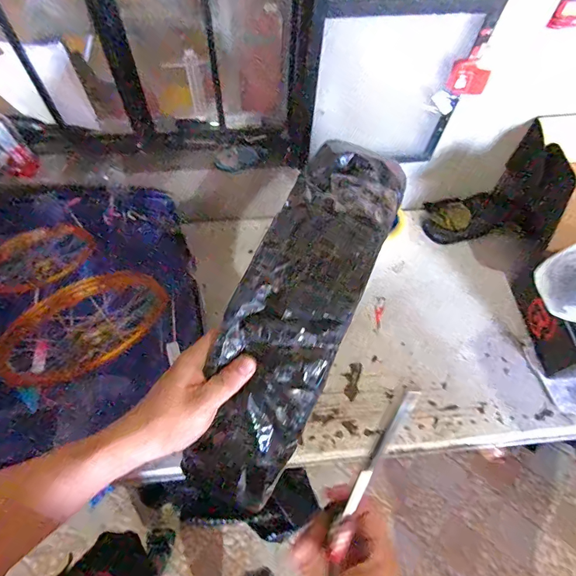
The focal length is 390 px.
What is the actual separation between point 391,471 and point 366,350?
762mm

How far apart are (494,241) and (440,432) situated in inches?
17.48

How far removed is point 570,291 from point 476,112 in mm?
388

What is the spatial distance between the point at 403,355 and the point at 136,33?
74.2 cm

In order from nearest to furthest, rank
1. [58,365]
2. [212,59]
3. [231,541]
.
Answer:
[58,365], [212,59], [231,541]

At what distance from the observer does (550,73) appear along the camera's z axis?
0.749m

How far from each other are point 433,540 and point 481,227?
1013 millimetres

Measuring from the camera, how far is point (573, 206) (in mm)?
1109

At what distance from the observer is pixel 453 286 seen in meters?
0.837

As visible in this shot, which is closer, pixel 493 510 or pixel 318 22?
pixel 318 22

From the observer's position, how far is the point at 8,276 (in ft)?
2.184

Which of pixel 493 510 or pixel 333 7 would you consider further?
pixel 493 510

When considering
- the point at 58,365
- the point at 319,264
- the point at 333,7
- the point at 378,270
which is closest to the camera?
the point at 319,264

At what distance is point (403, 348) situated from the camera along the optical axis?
0.783 meters

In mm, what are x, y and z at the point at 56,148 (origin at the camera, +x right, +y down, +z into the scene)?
(-448, -272, 759)

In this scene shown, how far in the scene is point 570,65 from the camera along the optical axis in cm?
75.2

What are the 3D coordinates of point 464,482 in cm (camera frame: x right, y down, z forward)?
(59.4, 65.3, 131.3)

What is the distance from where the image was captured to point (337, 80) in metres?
0.674

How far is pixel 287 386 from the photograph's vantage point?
0.332m

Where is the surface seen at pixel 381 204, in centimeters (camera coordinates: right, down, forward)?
(9.1, -8.1, 38.1)

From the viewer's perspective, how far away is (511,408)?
0.730 m

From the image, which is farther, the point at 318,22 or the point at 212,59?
the point at 212,59

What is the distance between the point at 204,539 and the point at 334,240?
1.190 meters
